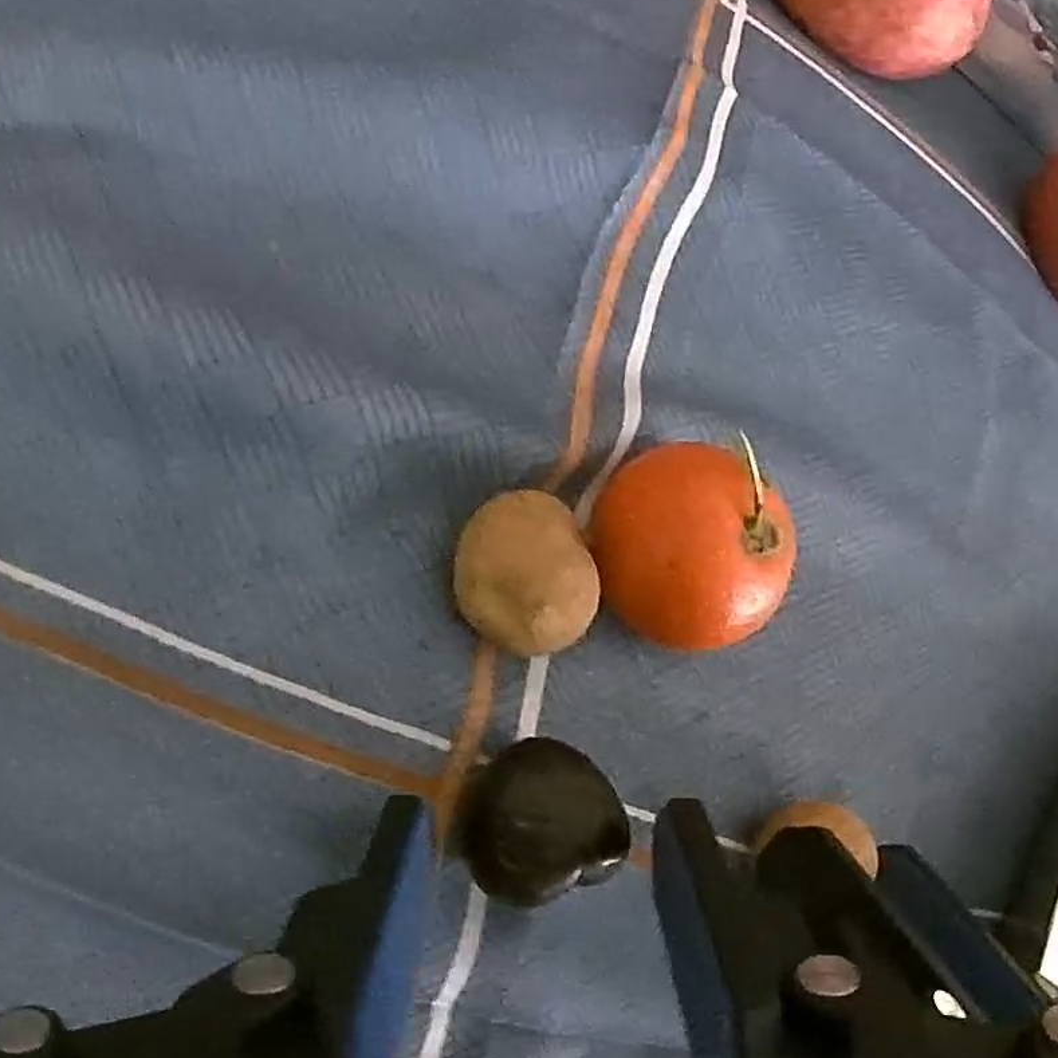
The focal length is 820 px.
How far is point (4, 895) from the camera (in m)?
0.099
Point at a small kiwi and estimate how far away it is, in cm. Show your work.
Location: (523, 573)
Opposite edges: (489, 498), (553, 655)
Size in pixels = sqrt((553 - 489)^2 + (655 - 498)^2) = 170 px
Real size ≈ 2.6 cm
Depth = focal length * real size / size in pixels = 820 * 2.6 / 170 = 12.5 cm
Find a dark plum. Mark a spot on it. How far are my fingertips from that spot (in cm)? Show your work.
Where the fingertips would meet: pixel (532, 812), depth ≈ 13.1 cm
Dark plum: pixel (539, 819), depth ≈ 11.8 cm
Ahead = object depth - fingertip depth = 11.8 - 13.1 = -1.3 cm
Right of the fingertips ≈ 0.1 cm
Down from the fingertips ≈ -0.2 cm
Distance = sqrt(ahead^2 + right^2 + down^2) = sqrt((-1.3)^2 + 0.1^2 + (-0.2)^2) = 1.3 cm
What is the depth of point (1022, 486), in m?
0.204
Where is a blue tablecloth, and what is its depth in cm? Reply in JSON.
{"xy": [120, 262], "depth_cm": 11.6}
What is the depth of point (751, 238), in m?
0.172
